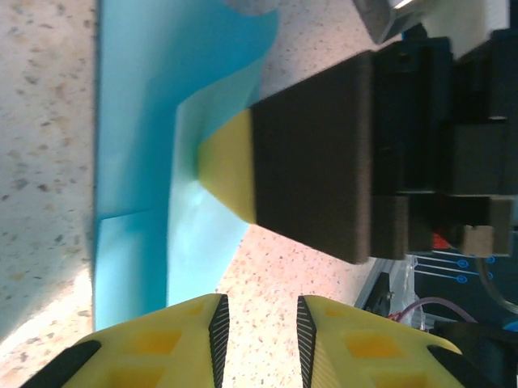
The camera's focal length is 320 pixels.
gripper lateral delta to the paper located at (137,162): left: 4.8 centimetres
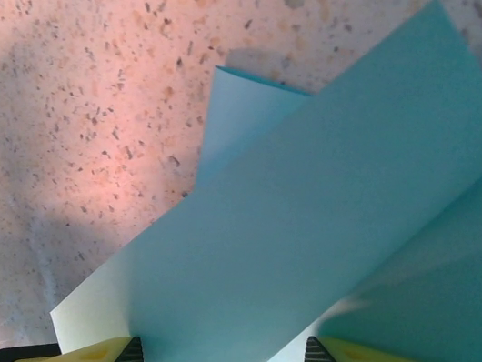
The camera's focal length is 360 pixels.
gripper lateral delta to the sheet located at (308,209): right: 1.6 centimetres
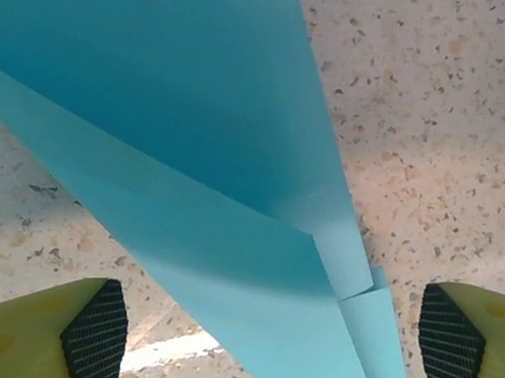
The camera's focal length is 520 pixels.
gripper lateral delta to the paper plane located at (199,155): left: 2.0 centimetres
